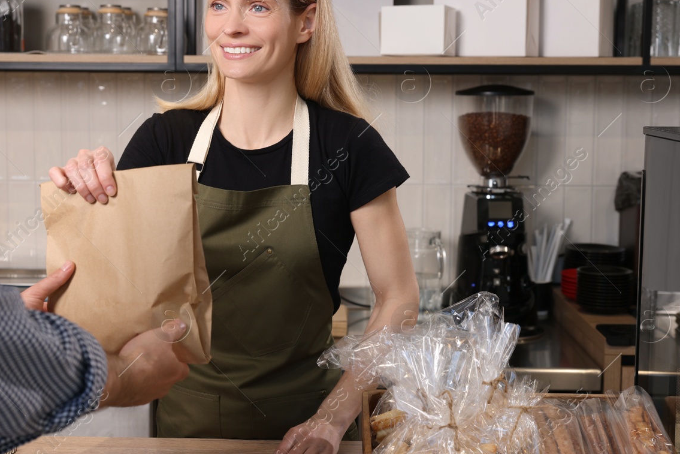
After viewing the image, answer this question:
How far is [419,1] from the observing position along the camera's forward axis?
8.43 ft

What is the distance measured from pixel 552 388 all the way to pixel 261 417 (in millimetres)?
993

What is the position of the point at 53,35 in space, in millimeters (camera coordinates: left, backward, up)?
(902, -2408, 604)

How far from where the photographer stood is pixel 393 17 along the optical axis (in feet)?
7.62

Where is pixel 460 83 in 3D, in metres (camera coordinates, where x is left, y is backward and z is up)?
(-0.40, -2.64, 0.48)

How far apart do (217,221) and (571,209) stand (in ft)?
5.25

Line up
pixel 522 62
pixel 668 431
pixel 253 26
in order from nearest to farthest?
pixel 668 431, pixel 253 26, pixel 522 62

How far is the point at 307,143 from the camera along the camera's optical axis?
151 centimetres

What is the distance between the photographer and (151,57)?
2282 mm

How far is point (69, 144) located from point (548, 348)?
1.67m

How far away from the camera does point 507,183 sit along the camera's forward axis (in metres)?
2.64

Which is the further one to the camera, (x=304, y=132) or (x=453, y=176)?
(x=453, y=176)

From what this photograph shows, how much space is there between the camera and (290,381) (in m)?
1.52

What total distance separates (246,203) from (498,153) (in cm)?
125

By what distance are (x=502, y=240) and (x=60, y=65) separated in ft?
4.65

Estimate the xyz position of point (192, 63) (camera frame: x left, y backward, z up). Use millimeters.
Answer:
(432, -2267, 480)

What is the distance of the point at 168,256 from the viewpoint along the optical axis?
0.93 m

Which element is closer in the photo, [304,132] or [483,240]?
[304,132]

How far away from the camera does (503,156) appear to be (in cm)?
251

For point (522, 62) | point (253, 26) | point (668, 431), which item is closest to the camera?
point (668, 431)

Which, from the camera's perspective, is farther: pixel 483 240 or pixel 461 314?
pixel 483 240

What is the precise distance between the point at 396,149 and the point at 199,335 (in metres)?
1.80

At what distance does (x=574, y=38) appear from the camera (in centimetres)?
238
